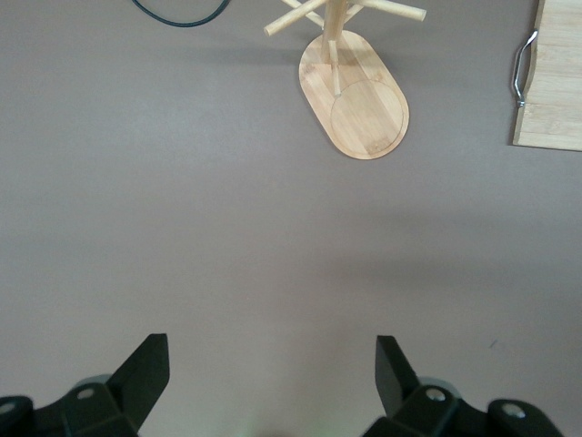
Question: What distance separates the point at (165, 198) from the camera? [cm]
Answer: 62.2 cm

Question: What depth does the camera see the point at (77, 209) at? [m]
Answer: 0.630 m

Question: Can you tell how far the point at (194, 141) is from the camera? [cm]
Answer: 60.5 cm

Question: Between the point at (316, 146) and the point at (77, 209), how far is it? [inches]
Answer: 17.4 in

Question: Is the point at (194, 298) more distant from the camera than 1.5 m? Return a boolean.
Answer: False

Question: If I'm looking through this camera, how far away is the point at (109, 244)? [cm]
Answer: 63.9 cm

